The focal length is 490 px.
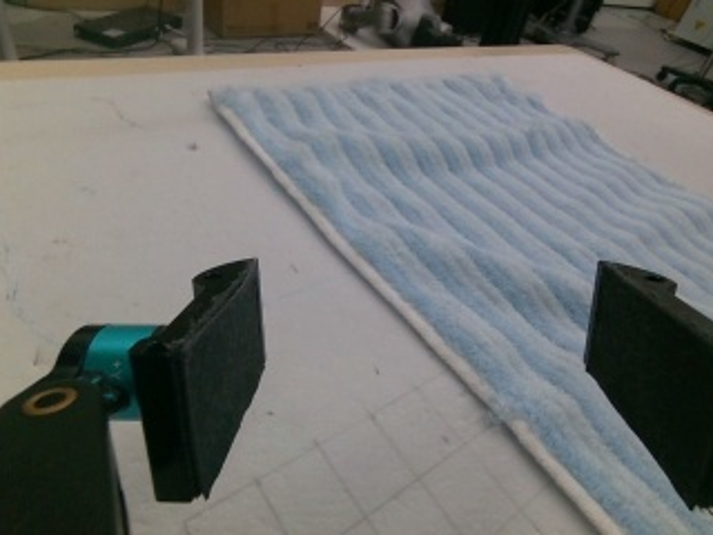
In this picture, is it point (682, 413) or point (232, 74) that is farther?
point (232, 74)

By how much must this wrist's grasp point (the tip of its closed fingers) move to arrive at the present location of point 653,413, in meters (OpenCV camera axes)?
(0.035, 0.017, -0.034)

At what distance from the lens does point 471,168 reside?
293 millimetres

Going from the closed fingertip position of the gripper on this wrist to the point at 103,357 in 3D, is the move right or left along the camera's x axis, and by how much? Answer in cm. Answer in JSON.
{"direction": "left", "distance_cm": 5.2}

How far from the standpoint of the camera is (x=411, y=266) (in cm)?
21.1

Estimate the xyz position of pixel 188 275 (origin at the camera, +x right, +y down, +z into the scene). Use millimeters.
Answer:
(-63, 3, 185)

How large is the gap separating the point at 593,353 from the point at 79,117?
0.266 metres

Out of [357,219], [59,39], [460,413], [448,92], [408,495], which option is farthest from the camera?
[59,39]

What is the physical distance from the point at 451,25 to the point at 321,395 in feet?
9.306

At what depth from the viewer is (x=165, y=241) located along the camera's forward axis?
196 mm

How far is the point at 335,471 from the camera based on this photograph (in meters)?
0.137

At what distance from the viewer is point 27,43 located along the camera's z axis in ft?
5.819

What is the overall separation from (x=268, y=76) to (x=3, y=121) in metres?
0.161

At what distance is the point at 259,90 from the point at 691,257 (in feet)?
0.908

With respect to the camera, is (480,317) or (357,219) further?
(357,219)

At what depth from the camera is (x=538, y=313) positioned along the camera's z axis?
0.670ft

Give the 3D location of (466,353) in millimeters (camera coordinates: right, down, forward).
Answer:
(41, 32, 179)

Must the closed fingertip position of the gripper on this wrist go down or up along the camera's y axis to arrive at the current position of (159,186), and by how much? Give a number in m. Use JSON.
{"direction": "up", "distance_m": 0.044}

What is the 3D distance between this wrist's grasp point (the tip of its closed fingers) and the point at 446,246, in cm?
11.5

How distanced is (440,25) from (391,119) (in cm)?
228.7

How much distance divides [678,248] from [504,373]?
163 millimetres

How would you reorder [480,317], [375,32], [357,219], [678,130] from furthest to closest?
1. [375,32]
2. [678,130]
3. [357,219]
4. [480,317]

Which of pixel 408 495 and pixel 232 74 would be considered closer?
pixel 408 495

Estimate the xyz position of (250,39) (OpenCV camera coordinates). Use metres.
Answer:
(-0.476, -1.034, 2.204)

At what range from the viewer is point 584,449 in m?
0.155

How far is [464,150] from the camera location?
0.986 ft

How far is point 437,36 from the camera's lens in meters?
2.263
